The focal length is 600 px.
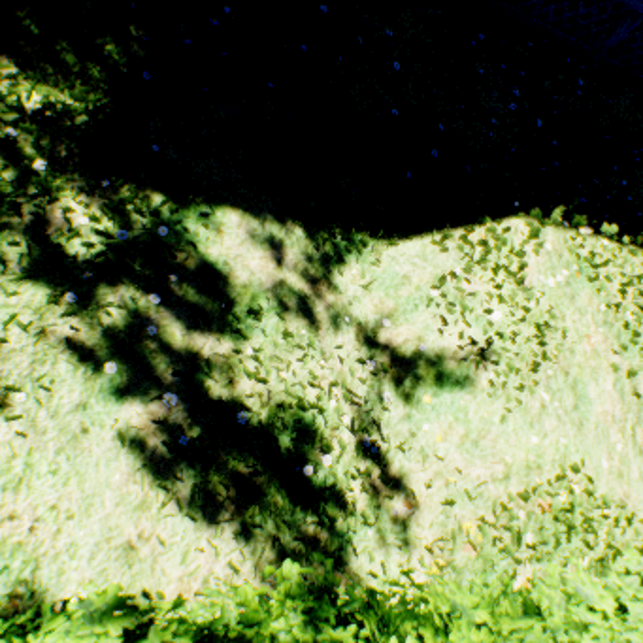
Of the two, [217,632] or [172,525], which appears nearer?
[217,632]

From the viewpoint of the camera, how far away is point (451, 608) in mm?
2392

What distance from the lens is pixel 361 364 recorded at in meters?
4.94

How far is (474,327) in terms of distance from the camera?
5.18 meters

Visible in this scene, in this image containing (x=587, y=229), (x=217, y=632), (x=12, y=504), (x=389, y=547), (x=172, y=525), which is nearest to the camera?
(x=217, y=632)

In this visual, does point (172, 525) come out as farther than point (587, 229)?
No

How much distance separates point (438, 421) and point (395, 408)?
0.37 meters

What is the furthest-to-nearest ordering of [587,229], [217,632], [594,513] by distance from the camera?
[587,229]
[594,513]
[217,632]

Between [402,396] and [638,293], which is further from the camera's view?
[638,293]

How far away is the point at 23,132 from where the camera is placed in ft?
14.3

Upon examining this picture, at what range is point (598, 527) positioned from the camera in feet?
15.8

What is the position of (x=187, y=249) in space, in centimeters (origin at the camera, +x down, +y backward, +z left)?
(-53, -459, 99)

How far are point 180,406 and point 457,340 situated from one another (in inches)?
93.6

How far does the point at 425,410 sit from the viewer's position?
487cm

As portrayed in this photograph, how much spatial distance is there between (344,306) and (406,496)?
162 centimetres

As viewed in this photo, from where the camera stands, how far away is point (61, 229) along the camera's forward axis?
13.8ft

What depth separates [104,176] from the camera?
4.49 meters

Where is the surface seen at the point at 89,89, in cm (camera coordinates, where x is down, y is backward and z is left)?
(-173, -465, 172)

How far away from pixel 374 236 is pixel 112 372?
106 inches

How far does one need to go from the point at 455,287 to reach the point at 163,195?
247cm

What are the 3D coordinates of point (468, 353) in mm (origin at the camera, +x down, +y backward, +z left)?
(275, -5077, -1267)

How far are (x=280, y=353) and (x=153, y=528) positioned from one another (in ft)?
4.99

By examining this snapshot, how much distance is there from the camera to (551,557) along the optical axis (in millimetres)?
4453
